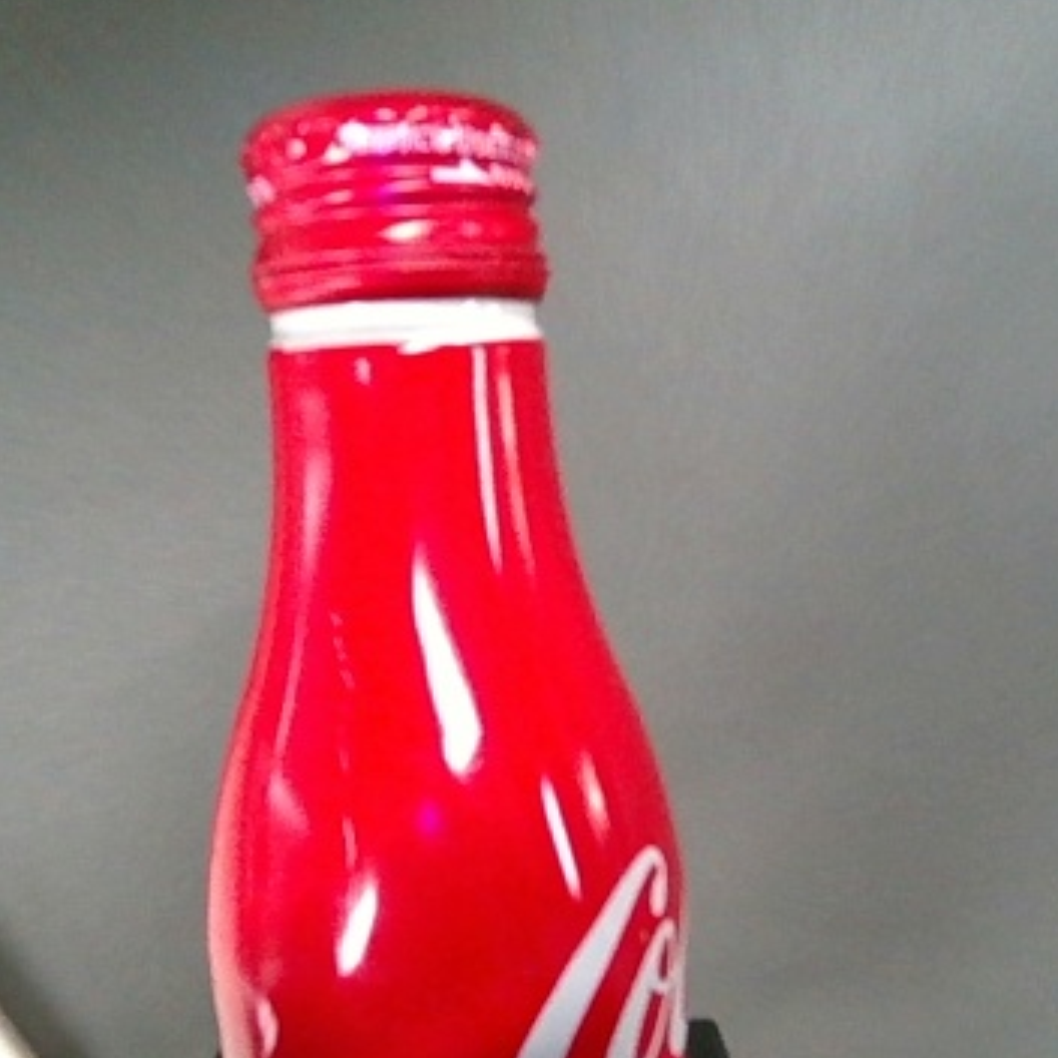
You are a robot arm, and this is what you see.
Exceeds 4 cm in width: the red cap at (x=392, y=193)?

Nope.

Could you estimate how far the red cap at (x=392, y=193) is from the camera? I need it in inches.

About 3.8 in.

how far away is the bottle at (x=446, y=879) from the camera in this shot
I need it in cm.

About 9.9 cm.

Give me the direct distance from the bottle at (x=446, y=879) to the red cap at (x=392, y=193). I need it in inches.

About 2.3 in.

